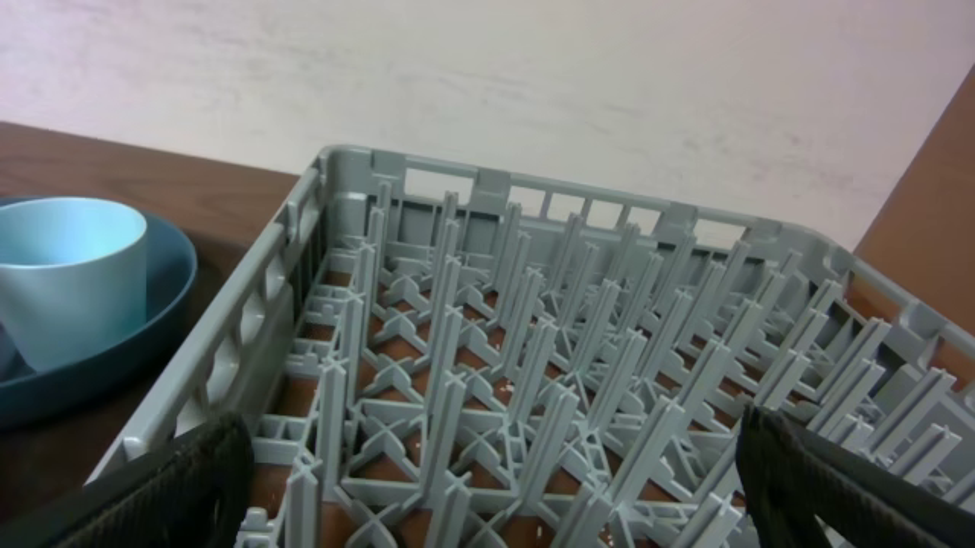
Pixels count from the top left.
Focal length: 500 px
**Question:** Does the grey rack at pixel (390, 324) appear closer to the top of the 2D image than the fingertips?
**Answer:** Yes.

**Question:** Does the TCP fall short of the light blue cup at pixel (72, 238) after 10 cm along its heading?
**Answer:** yes

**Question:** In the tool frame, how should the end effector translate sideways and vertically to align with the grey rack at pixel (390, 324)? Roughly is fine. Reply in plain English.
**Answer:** Aligning the claw with the grey rack at pixel (390, 324) in the tool frame takes 7 cm left and 11 cm down.

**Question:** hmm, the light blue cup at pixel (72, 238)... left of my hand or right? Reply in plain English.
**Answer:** Going by the photo, left.

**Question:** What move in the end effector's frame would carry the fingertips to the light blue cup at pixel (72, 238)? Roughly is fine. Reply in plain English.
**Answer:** The gripper should go 24 cm left, 3 cm down and 20 cm forward.

